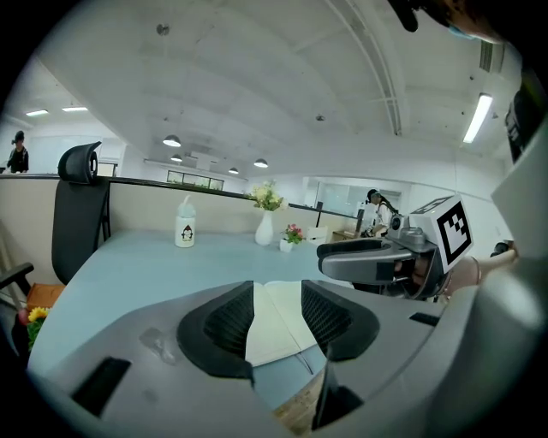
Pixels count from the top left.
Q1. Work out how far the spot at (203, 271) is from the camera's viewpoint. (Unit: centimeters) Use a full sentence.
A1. The estimated depth of the spot at (203, 271) from the camera is 36.6 cm.

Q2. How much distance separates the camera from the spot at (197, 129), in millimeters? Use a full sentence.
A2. The estimated depth of the spot at (197, 129) from the camera is 3765 mm.

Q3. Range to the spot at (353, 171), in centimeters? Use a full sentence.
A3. The range from the camera to the spot at (353, 171) is 321.0 cm.

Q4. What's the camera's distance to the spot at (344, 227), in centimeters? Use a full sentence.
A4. In this image, the depth of the spot at (344, 227) is roughly 214.8 cm.

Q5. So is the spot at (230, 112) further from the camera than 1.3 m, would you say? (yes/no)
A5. yes

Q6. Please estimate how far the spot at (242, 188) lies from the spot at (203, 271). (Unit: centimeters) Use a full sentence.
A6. A straight line from the spot at (242, 188) to the spot at (203, 271) would be 588.5 cm long.

